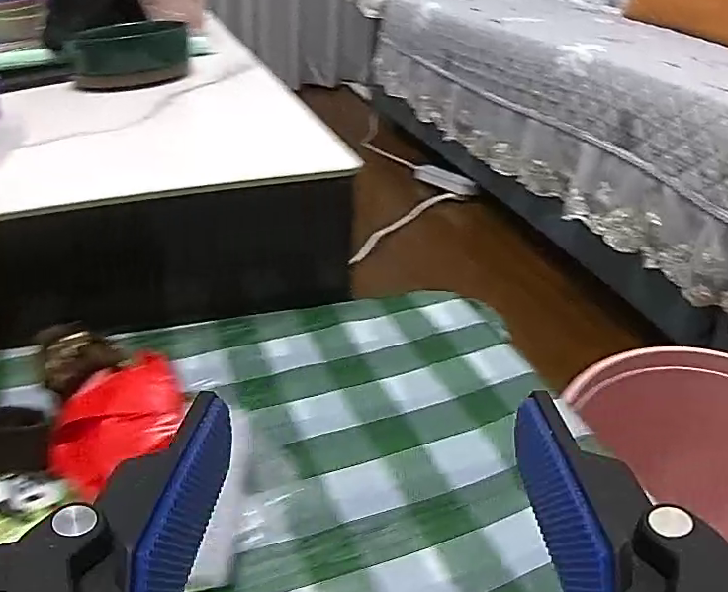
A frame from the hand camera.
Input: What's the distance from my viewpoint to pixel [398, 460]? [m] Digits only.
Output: 0.312
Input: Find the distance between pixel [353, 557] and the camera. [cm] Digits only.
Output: 26.0
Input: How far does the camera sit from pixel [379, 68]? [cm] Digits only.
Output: 169.4
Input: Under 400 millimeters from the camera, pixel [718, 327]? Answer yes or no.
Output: No.
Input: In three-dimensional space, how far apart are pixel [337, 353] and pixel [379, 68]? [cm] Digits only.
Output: 148.1
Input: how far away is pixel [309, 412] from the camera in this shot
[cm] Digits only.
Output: 34.2
